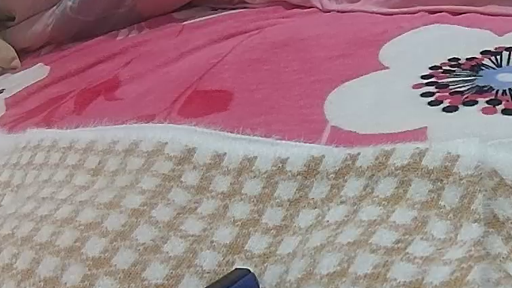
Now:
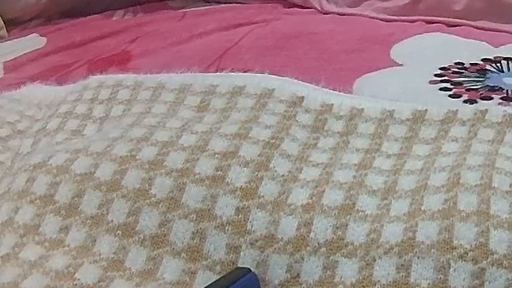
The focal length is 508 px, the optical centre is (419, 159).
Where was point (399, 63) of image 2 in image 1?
[386, 66]
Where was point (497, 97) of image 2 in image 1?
[483, 100]
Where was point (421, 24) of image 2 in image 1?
[423, 15]
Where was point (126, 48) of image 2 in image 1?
[117, 73]
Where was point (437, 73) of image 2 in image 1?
[425, 74]
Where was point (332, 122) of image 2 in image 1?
[210, 183]
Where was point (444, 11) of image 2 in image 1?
out of view
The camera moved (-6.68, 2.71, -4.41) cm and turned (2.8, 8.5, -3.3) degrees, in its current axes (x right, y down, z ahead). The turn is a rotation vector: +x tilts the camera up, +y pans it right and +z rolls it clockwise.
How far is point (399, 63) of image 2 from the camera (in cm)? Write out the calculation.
Match in image 1: (386, 66)
Lens distortion: small
Corrected for the turn = (386, 66) rotated by (-2.8, -8.5, 3.3) degrees = (314, 86)
Disparity in x = 314 - 399 = -85 px
Pixels from centre = 314 - 419 = -105 px
Depth = (focal length × move right - pixels from centre × move ahead) / disparity = (508 × (-6.68) - (-105) × (-4.41)) / (-85) = (-3393.44 - 463.05) / (-85) = -3856.49 / (-85) = 45.4 cm
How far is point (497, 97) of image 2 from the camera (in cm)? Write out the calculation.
Match in image 1: (483, 100)
Lens distortion: small
Corrected for the turn = (483, 100) rotated by (-2.8, -8.5, 3.3) degrees = (410, 127)
Disparity in x = 410 - 497 = -87 px
Pixels from centre = 410 - 419 = -9 px
Depth = (focal length × move right - pixels from centre × move ahead) / disparity = (508 × (-6.68) - (-9) × (-4.41)) / (-87) = (-3393.44 - 39.69) / (-87) = -3433.13 / (-87) = 39.5 cm
